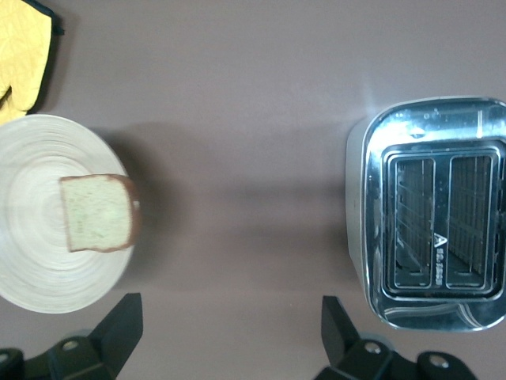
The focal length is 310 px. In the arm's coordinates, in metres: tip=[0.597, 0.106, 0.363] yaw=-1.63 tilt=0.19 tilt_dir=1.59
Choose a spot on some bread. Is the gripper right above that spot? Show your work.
Bread: pixel (100, 202)
Spot straight below the gripper: (287, 198)
Offset right in the image ≈ -0.257 m
Offset up in the image ≈ 0.011 m
Image right, in the arm's axes = (cos(yaw), sin(yaw)) = (cos(-1.63), sin(-1.63)) = (-0.059, -0.998)
Image up, in the arm's axes = (-sin(yaw), cos(yaw)) = (0.998, -0.059)
Move = offset right · image right + offset up · image up = -0.257 · (-0.059, -0.998) + 0.011 · (0.998, -0.059) = (0.026, 0.256) m
New position = tip + move = (0.597, 0.106) + (0.026, 0.256) = (0.623, 0.362) m
Length of the move = √(0.026² + 0.256²) = 0.257 m
Lined up (within 0.02 m)? 0.257 ≥ 0.02, so no
